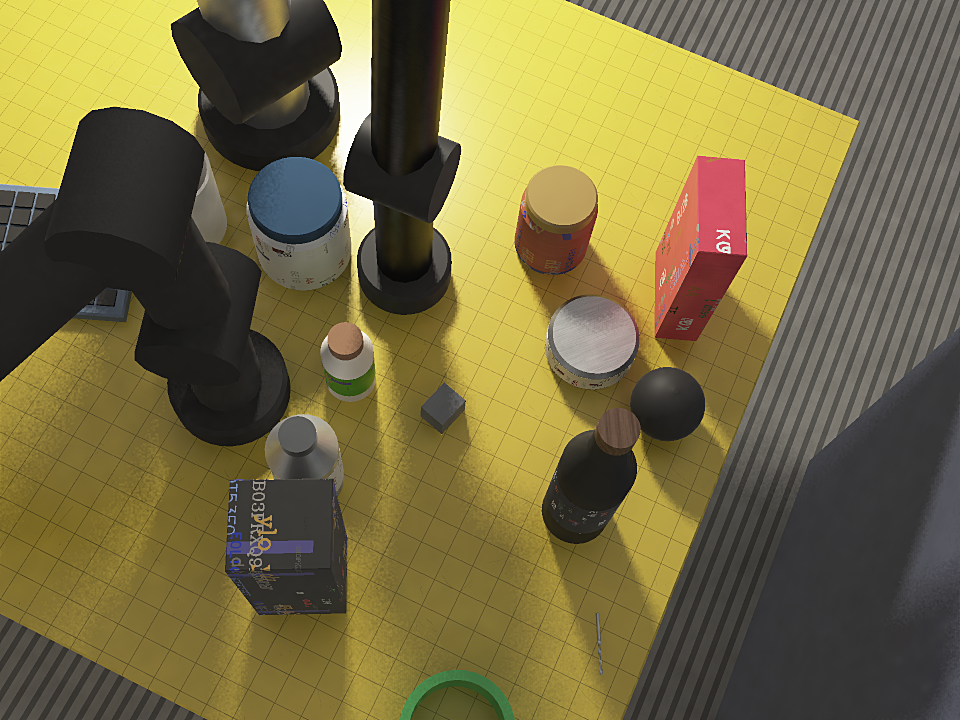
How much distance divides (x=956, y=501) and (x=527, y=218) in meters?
0.546

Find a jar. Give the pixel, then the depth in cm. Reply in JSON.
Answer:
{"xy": [299, 223], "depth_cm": 96.9}

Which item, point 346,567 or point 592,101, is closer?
point 346,567

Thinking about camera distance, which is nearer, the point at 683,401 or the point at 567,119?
the point at 683,401

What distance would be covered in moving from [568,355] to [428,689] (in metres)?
0.319

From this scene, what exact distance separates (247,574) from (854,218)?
1.691 m

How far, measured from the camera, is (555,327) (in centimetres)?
102.2

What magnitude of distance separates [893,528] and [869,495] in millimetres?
169

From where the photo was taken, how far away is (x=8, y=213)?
1055 millimetres

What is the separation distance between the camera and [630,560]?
0.980 m

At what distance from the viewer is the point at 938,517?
3.893ft

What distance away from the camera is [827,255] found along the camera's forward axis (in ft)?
6.971

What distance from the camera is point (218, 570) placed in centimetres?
95.7

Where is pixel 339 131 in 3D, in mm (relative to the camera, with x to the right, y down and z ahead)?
(-142, -231, 1129)

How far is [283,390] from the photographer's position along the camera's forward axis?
0.987m

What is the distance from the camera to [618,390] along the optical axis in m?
1.040

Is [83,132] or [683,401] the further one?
[683,401]

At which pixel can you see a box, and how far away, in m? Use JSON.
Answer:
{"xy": [700, 248], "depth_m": 0.900}

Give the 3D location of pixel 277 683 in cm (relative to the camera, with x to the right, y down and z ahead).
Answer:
(-16.8, 26.8, 92.5)
